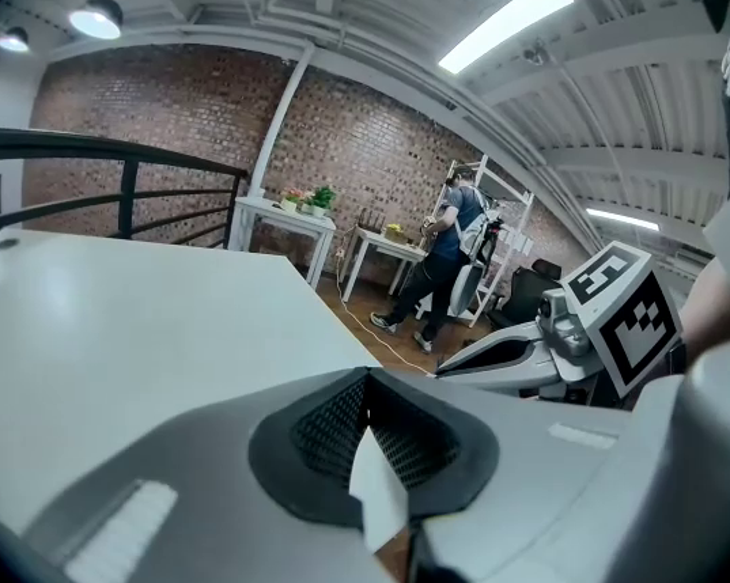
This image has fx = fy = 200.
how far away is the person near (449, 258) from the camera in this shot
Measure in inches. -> 60.9 in.
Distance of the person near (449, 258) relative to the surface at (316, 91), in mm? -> 2265 mm.
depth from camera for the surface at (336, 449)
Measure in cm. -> 8.0 cm.
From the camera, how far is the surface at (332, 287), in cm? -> 235.3 cm.
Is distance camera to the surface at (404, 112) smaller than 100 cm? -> No.
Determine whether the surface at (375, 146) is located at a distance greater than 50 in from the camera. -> Yes.
